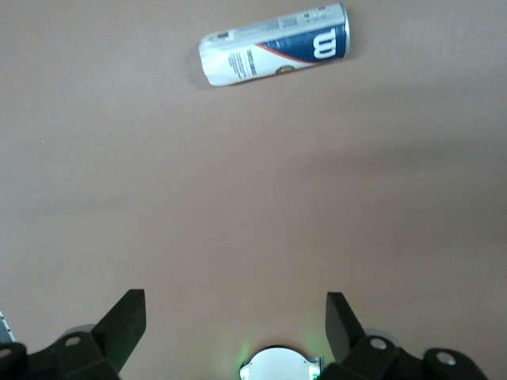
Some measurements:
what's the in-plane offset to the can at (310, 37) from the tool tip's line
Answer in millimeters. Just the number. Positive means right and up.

85, 252

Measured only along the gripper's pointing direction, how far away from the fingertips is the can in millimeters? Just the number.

277

